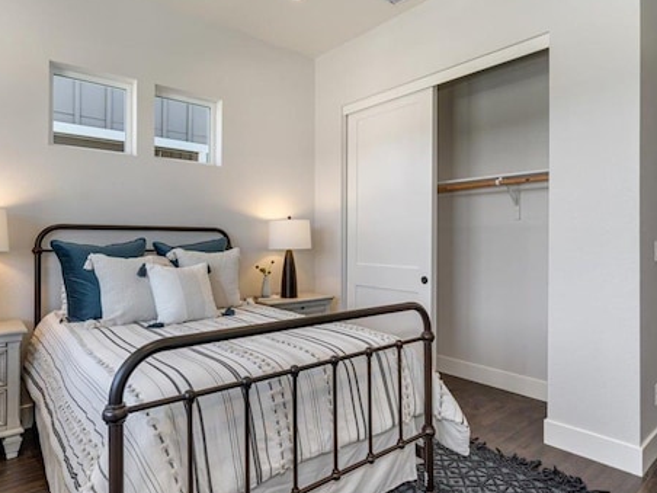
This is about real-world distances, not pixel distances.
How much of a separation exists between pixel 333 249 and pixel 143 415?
2962 mm

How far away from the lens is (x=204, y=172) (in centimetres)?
350

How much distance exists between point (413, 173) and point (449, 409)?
1.90m

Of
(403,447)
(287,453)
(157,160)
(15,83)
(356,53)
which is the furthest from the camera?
(356,53)

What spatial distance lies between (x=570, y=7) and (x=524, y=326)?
2188mm

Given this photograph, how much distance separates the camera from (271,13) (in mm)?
3422

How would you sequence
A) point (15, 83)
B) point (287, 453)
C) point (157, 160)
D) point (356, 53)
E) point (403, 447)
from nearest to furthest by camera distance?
point (287, 453) < point (403, 447) < point (15, 83) < point (157, 160) < point (356, 53)

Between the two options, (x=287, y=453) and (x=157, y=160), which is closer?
(x=287, y=453)

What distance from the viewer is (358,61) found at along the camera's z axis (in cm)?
387

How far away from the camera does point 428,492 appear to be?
204 cm

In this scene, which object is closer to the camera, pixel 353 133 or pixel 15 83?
pixel 15 83

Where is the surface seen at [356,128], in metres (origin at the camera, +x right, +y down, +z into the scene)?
(0.24, -1.05, 3.93)

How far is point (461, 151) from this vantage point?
3.92m

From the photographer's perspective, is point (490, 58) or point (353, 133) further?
point (353, 133)

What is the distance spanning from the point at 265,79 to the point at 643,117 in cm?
280

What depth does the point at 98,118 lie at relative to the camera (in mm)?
3070

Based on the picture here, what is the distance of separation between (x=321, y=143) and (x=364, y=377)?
283 centimetres

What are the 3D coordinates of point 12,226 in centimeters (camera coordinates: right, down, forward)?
(-197, -13, 261)

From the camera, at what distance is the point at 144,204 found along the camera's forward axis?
10.4 feet

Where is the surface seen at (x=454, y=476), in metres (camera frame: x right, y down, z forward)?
(0.61, 1.14, 2.24)

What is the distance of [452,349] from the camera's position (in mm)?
4024

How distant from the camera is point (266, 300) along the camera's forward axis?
11.7 feet

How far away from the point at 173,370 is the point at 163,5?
2948 mm
